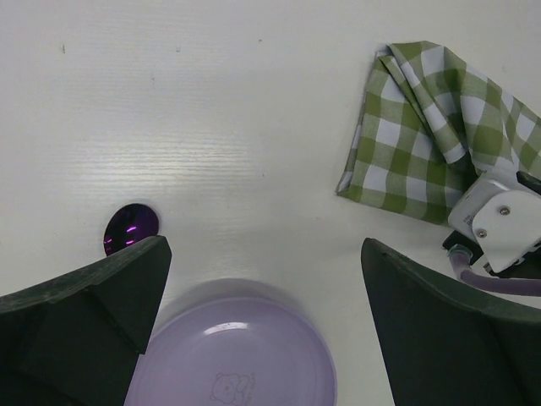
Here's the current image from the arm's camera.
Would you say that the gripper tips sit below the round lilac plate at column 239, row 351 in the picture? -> No.
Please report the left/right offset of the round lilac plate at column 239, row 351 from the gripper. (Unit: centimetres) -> I'd say 2.3 cm left.
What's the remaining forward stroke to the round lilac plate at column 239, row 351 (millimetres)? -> 9 mm more.
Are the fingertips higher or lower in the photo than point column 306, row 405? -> In the photo, the fingertips appear higher than point column 306, row 405.
